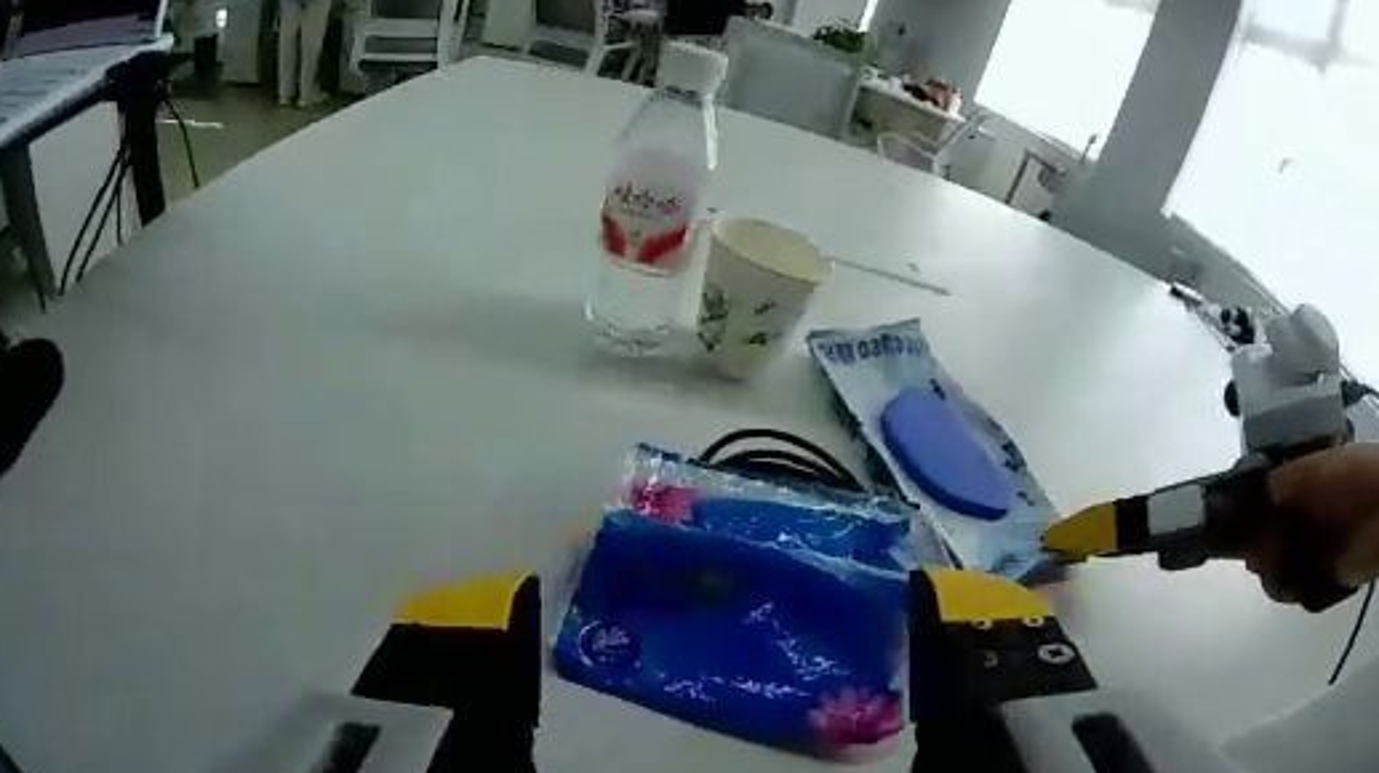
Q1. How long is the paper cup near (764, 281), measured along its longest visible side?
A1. about 9.2 cm

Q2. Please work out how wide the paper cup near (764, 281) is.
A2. about 6.0 cm

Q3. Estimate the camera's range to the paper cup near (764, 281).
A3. about 29.9 cm

